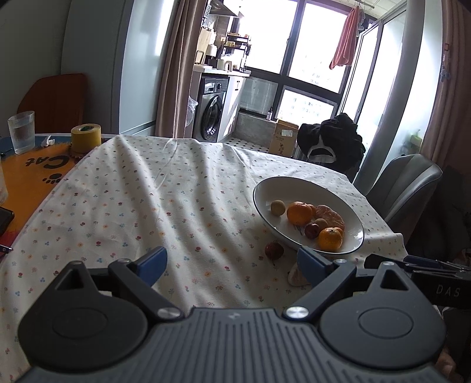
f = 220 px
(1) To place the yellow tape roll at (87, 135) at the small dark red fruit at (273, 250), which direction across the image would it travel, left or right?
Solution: right
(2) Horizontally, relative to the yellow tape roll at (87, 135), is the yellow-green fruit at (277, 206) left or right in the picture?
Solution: right
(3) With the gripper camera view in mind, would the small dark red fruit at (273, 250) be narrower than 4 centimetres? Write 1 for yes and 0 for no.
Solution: 1
